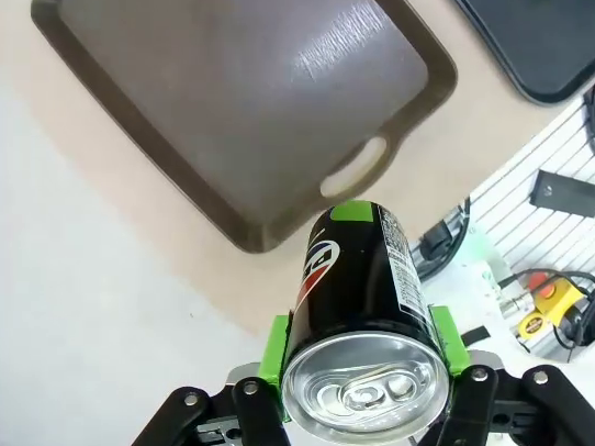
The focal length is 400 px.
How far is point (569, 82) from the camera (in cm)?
39.9
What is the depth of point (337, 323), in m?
0.110
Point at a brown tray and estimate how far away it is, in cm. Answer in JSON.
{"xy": [250, 62], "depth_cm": 36.1}
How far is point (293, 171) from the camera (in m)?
0.406
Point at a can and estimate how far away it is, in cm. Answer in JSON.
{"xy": [365, 380], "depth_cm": 10.6}
